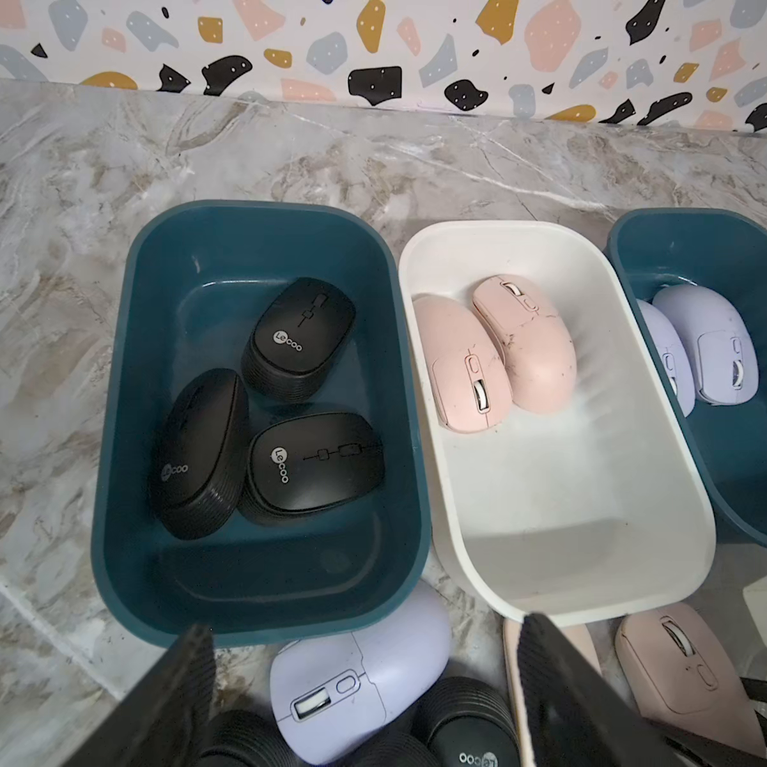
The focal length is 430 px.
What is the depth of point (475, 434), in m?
0.315
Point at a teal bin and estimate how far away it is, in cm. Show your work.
Location: (274, 584)
Edges: (260, 202), (260, 643)
Size in the image = 643 − 202 = 441 px
Real size ≈ 24.0 cm
Depth = focal length × real size / size in the image = 430 × 24.0 / 441 = 23.4 cm
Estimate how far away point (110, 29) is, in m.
0.368
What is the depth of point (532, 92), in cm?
47.0
